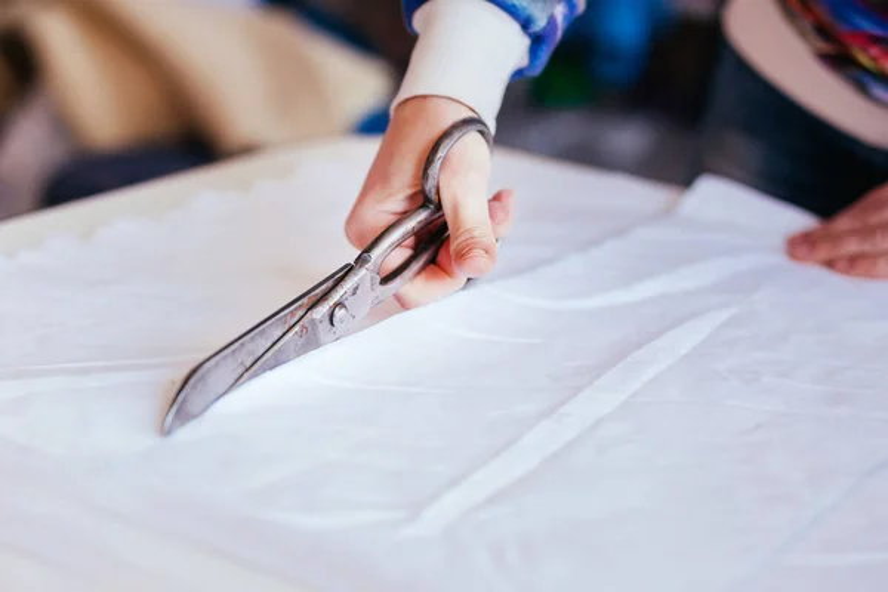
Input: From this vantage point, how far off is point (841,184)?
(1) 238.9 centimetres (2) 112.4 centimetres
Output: 2
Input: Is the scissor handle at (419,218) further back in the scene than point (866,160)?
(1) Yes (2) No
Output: 2
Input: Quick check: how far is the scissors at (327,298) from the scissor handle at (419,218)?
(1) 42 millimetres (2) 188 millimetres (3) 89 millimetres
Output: 3
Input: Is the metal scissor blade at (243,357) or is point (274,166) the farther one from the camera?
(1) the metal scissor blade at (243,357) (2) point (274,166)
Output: 2
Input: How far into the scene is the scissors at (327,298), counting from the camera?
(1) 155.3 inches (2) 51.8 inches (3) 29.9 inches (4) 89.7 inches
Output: 3
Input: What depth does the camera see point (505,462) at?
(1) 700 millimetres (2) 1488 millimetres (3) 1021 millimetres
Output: 1
